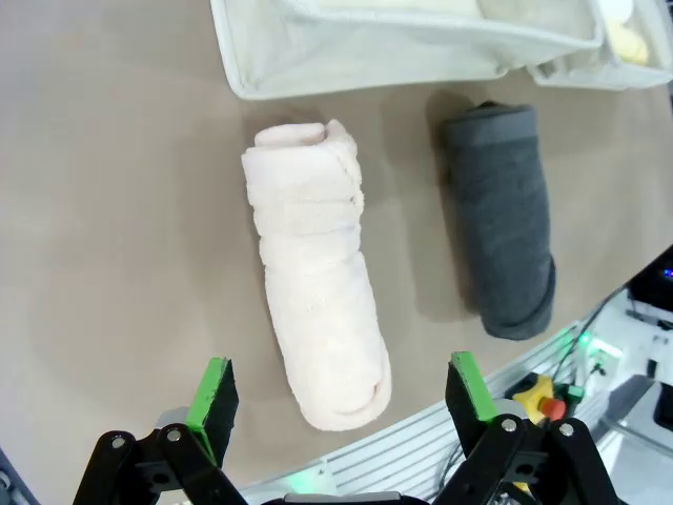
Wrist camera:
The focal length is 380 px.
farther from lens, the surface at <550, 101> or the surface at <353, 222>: The surface at <550, 101>.
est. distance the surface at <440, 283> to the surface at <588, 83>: 343mm.
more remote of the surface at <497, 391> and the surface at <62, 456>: The surface at <497, 391>.
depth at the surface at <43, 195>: 212mm.
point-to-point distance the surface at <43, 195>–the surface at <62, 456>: 217mm.
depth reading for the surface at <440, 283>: 344mm.
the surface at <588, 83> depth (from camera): 381mm.
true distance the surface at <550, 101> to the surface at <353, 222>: 323mm.
